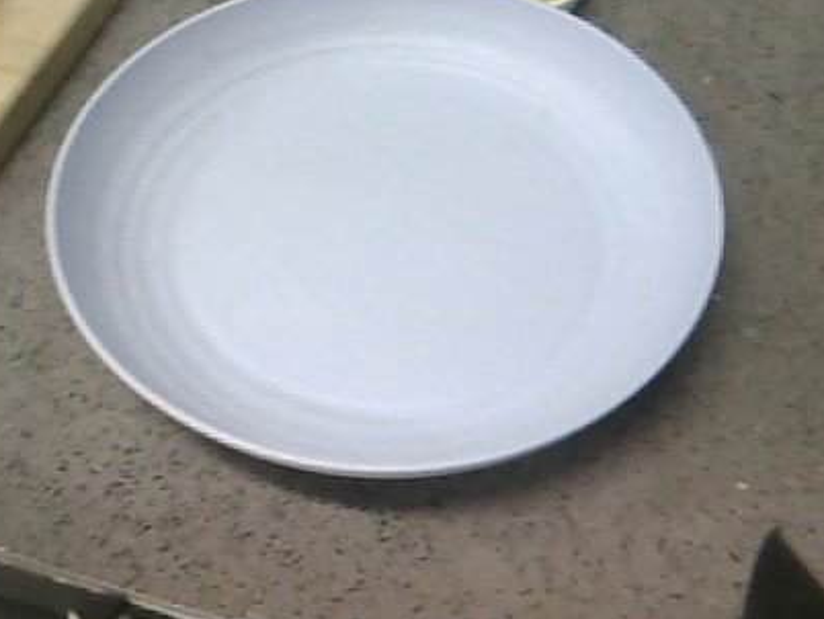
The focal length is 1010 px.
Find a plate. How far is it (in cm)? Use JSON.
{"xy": [392, 224], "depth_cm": 37.1}
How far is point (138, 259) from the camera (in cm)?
35.3
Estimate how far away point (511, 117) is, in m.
0.397
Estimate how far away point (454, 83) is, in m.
0.406
